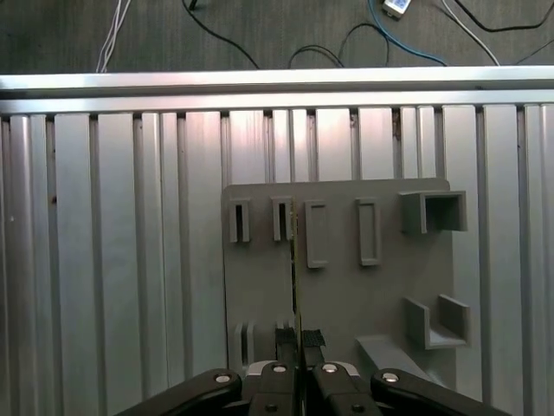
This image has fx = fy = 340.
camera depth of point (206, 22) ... 113.1 cm.
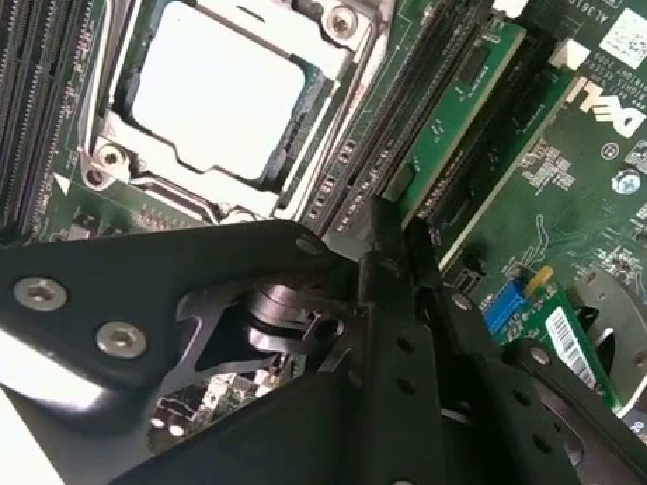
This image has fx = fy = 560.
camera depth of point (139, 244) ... 9.3 cm.
